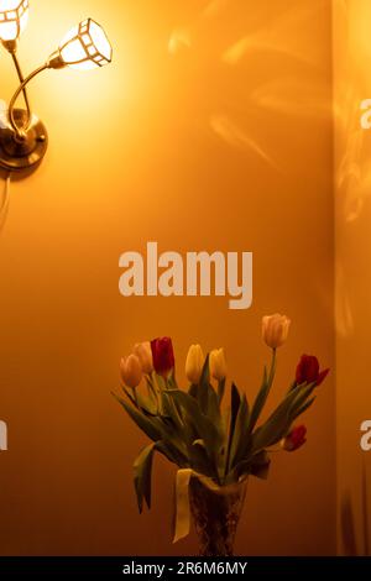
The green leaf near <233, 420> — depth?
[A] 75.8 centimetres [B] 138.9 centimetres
B
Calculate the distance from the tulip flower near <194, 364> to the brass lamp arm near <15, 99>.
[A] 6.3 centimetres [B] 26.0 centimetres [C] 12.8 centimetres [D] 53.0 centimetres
D
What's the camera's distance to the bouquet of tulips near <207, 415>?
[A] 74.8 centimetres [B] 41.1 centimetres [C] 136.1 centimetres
C
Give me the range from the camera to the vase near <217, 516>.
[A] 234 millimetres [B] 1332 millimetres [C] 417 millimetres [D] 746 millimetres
B
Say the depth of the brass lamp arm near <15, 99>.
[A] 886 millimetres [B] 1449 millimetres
B
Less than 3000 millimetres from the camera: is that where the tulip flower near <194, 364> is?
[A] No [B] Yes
B
